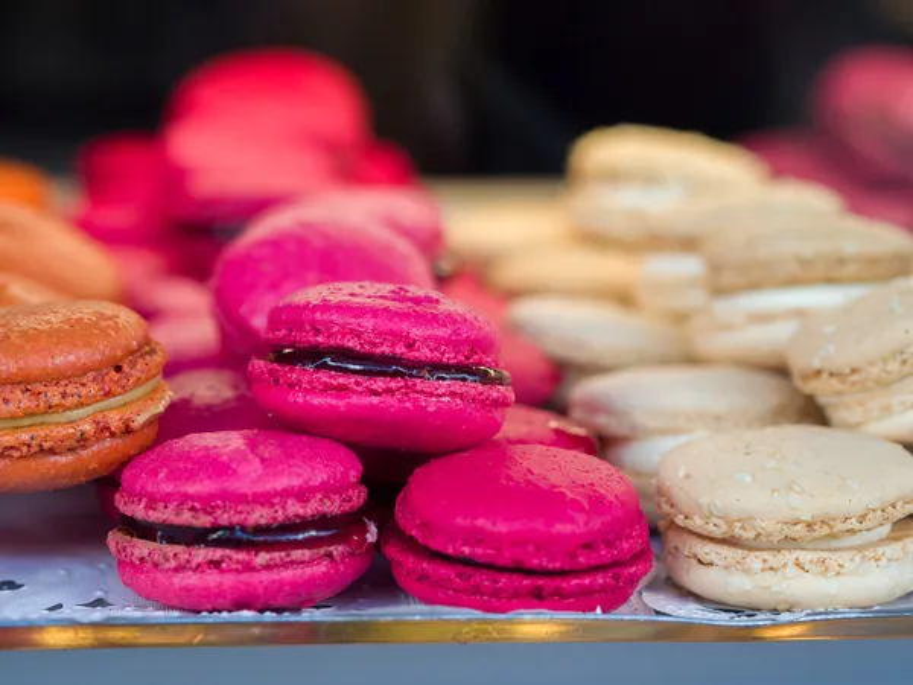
If you measured the macaron @ (519, 532) with a tape, what would you get along its longest side? Tell me briefly. It's about 44 millimeters long.
The macaron shell @ (510, 583) — real length? Tell me briefly. My estimate is 41 millimeters.
Estimate depth: the macaron filling @ (259, 535). Tell me briefly. The macaron filling @ (259, 535) sits about 300 millimeters away.
What's the span of the macaron filling @ (259, 535) along its longest direction? Tell me briefly. My estimate is 43 millimeters.
How far from the camera would you say the macaron @ (519, 532) is? Tell me briefly. Close to 297 millimeters.
So how long's the beige macaron @ (680, 413)? Tell me briefly. About 51 millimeters.
